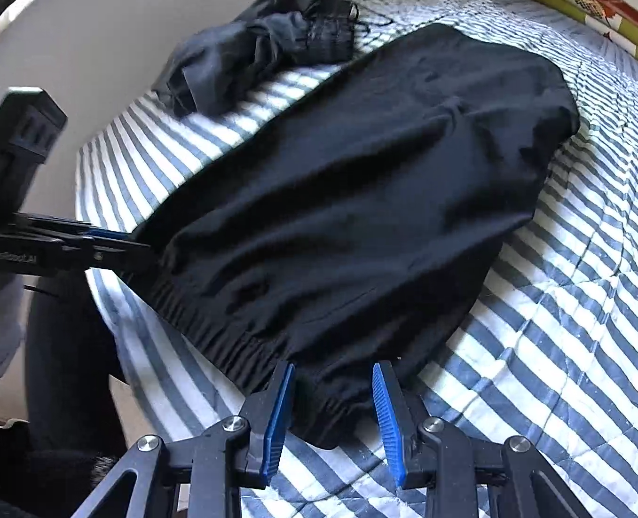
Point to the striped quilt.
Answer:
(590, 344)

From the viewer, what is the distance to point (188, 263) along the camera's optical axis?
0.576ft

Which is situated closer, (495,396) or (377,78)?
(495,396)

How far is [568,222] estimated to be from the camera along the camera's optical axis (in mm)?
145

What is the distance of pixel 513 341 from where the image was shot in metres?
0.13

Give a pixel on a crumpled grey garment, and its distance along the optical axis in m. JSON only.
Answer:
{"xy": [237, 58], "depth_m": 0.277}

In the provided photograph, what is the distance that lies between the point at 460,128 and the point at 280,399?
203 mm

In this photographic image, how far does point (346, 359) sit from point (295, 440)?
0.06 metres

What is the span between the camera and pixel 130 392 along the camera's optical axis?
6.45 inches

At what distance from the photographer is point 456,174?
0.533 ft

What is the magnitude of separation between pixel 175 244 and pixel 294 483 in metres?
0.16

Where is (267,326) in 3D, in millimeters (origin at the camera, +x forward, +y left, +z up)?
(147, 27, -35)

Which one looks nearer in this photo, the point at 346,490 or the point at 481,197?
the point at 346,490

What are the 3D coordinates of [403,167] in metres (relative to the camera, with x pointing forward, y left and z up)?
(0.183, -0.055, 0.062)

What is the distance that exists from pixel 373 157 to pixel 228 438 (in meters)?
0.18

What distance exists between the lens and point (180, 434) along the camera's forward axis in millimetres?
143

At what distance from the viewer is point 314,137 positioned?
0.22 m

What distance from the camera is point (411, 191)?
17.2 centimetres

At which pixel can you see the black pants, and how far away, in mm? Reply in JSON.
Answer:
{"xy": [354, 180], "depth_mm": 186}

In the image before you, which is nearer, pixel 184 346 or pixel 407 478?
pixel 407 478
